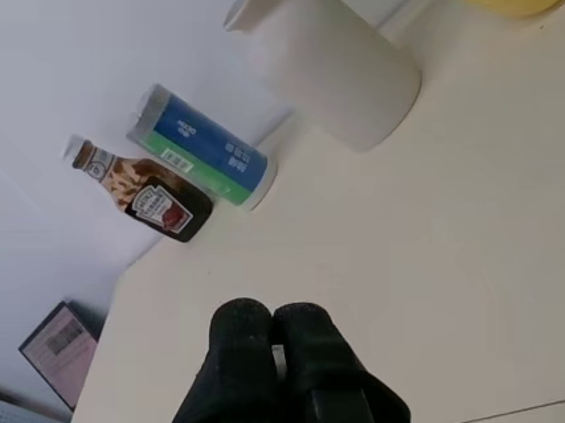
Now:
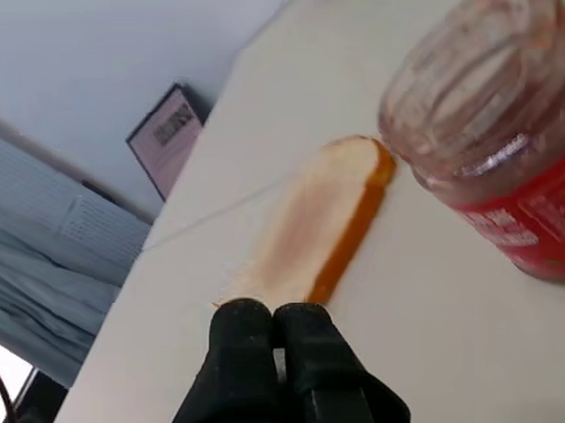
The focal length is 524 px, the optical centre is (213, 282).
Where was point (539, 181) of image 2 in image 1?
out of view
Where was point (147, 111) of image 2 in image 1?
[37, 324]
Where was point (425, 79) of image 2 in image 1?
out of view
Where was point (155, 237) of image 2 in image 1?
out of view
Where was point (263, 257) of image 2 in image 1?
out of view
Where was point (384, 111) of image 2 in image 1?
out of view
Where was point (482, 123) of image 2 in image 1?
out of view
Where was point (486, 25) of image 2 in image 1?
out of view
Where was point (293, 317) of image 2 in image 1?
on the gripper
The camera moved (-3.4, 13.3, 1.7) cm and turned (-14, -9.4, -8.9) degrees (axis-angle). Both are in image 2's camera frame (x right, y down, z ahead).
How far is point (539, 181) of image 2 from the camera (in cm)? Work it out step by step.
In image 1: out of view, so can't triangulate
Depth by eye: about 13.7 cm
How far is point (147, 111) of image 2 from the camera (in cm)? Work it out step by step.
In image 1: (37, 324)
Lens distortion: small
Corrected for the turn = (37, 324) rotated by (14, 9.4, 8.9) degrees = (132, 176)
Parallax in y = 176 - 111 = 65 px
Pixels from centre = 176 - 282 = -106 px
Depth = (focal length * move down - pixels from centre * move ahead) / parallax = (524 * 13.3 - (-106) * 1.7) / 65 = (6969.2 - (-180.2)) / 65 = 7149.4 / 65 = 110.0 cm
